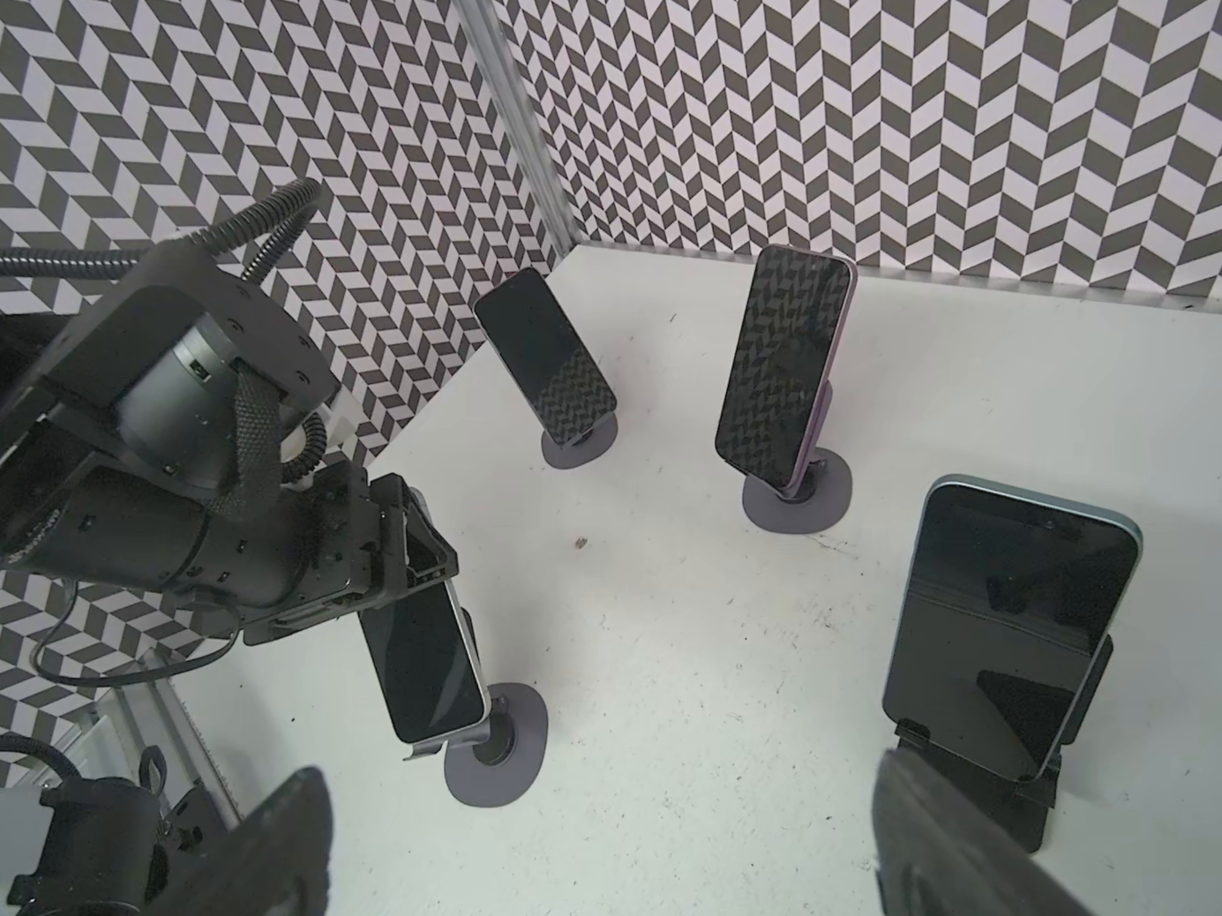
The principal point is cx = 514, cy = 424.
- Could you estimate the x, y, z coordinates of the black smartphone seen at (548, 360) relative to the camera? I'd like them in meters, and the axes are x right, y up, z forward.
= (-0.027, 0.089, 0.540)
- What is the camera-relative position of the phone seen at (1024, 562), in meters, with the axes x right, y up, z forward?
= (0.179, -0.036, 0.238)
